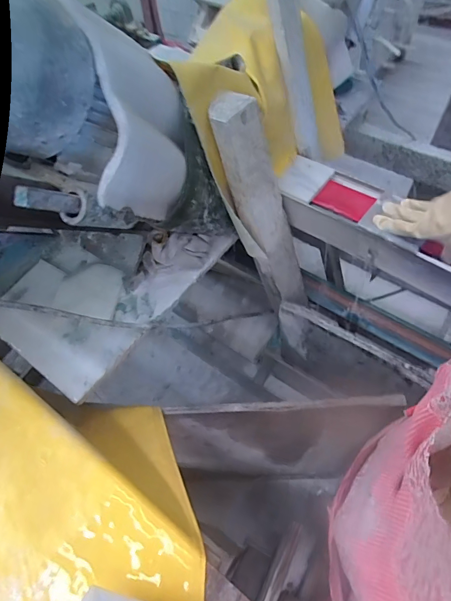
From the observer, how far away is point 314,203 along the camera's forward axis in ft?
2.220

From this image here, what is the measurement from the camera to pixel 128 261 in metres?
0.638

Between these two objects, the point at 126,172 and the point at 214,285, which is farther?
the point at 214,285

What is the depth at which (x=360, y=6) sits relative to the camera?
69.1cm

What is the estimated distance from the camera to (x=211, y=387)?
134.1cm

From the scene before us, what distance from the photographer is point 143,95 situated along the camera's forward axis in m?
0.459

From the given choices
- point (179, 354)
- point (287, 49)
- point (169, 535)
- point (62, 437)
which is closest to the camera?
point (169, 535)

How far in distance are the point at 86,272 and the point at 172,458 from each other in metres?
0.327

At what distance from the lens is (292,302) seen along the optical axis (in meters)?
0.778

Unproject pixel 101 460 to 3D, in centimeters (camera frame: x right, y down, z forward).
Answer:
(-13.9, 18.0, 44.3)

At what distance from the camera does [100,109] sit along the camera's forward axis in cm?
42.3

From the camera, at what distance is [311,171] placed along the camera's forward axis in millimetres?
708

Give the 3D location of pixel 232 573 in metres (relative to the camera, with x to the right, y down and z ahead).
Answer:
(0.019, 0.717, 1.039)

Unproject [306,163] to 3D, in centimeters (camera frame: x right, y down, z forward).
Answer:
(14.9, -25.2, 71.2)

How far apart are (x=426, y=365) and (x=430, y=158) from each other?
72.5 cm

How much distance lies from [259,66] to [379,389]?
0.618m

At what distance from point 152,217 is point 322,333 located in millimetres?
417

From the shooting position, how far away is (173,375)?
1349 millimetres

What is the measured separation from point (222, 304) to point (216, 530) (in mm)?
747

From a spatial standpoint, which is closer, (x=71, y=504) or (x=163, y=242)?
(x=71, y=504)

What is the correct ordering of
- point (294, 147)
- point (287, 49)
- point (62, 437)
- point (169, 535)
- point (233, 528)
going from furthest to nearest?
1. point (233, 528)
2. point (294, 147)
3. point (287, 49)
4. point (62, 437)
5. point (169, 535)

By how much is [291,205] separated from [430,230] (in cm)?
22.7
